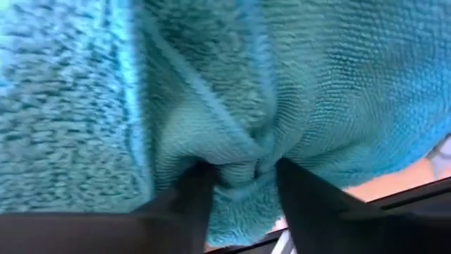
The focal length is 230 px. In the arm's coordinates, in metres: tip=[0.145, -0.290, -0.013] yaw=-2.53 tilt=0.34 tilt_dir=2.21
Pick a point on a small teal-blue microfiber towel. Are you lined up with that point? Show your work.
Small teal-blue microfiber towel: at (152, 85)
Going straight down, the gripper lands at: (248, 169)
Gap right in the picture ≈ -0.035 m
Gap up in the picture ≈ 0.048 m
Picture right, in the arm's axes = (cos(yaw), sin(yaw)) = (cos(-2.53), sin(-2.53)) = (-0.819, -0.574)
Picture up, in the arm's axes = (-sin(yaw), cos(yaw)) = (0.574, -0.819)
Move = gap right × picture right + gap up × picture up = -0.035 × (-0.819, -0.574) + 0.048 × (0.574, -0.819) = (0.056, -0.019) m
New position = tip + move = (0.145, -0.290) + (0.056, -0.019) = (0.201, -0.309) m
Distance to move = √(0.056² + (-0.019)²) = 0.059 m
Lined up (within 0.02 m)? 0.059 ≥ 0.02, so no
